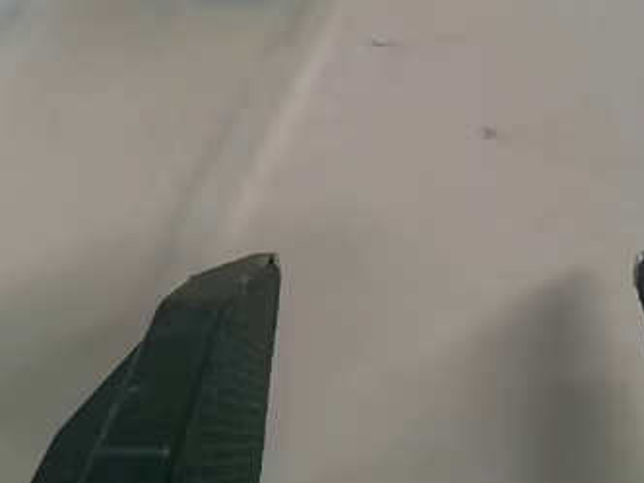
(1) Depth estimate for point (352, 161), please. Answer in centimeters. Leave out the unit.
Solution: 12.1
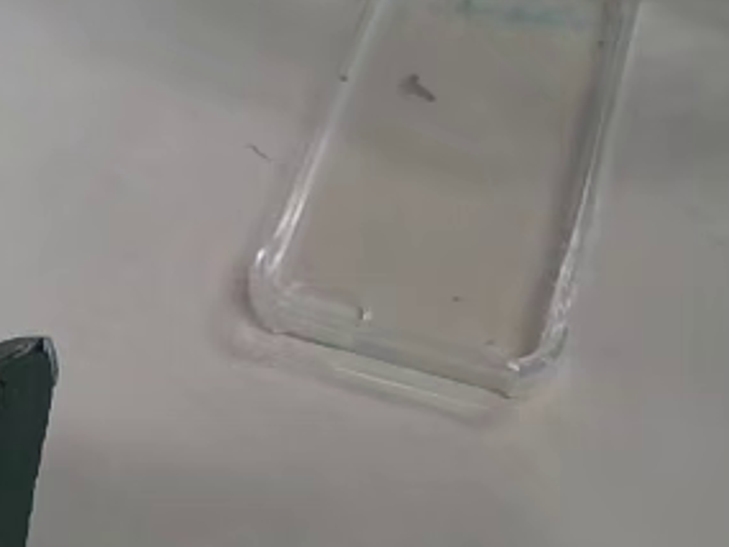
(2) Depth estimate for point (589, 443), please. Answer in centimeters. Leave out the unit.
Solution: 17.5
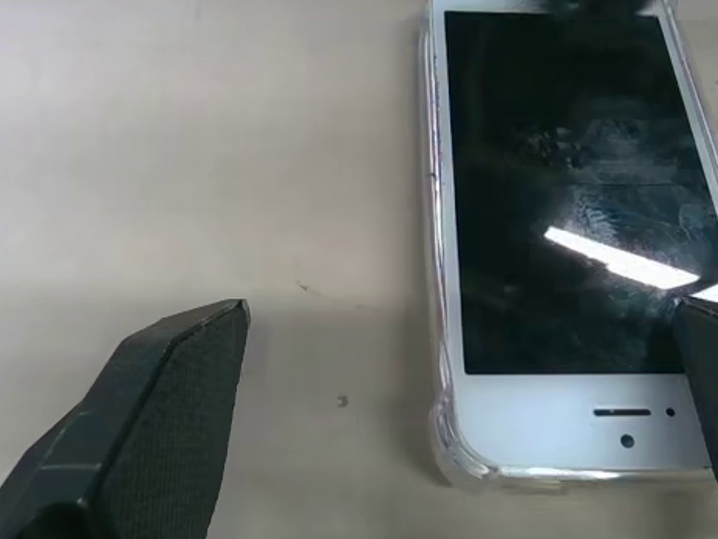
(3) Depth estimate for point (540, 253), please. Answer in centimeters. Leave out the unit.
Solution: 10.7
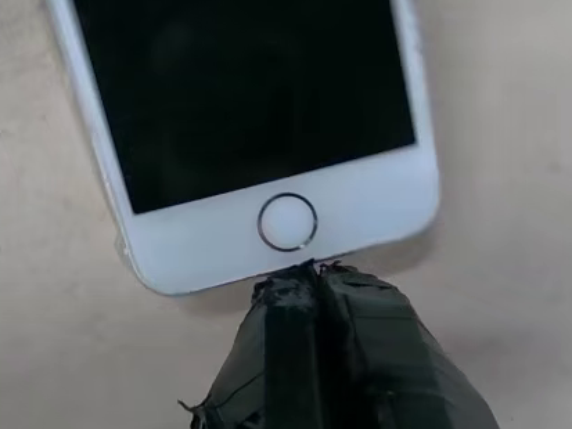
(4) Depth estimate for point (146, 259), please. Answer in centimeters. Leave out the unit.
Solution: 9.3
